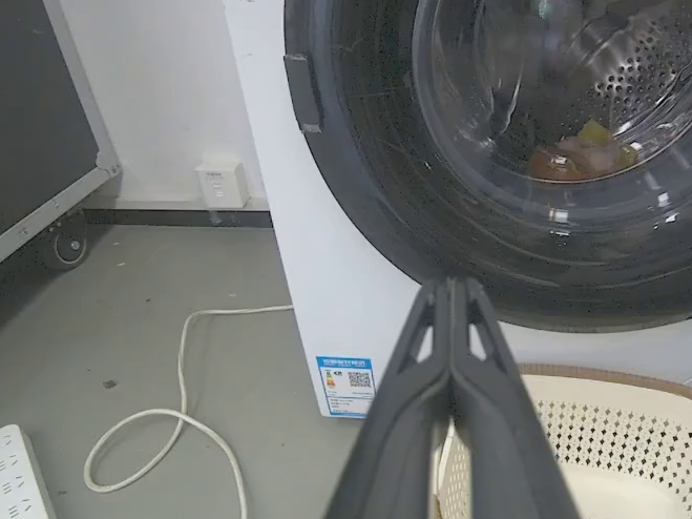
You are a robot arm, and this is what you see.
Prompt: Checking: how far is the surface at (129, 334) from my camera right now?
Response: Close to 101.4cm.

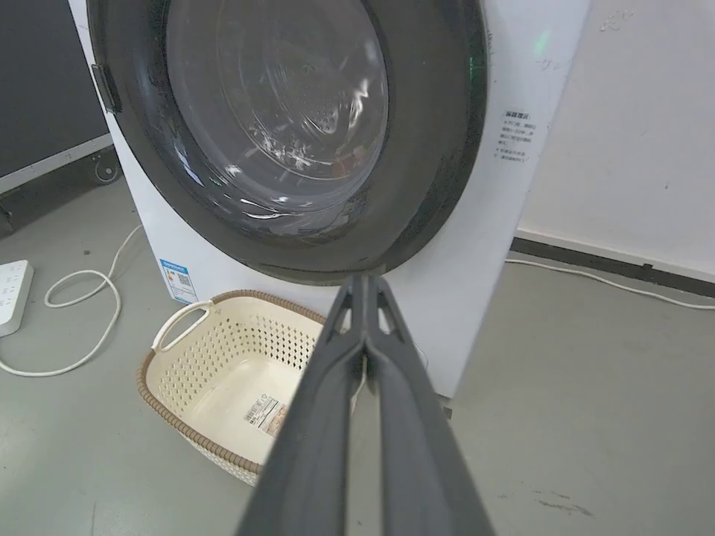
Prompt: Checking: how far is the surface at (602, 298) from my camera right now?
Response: Close to 87.6cm.

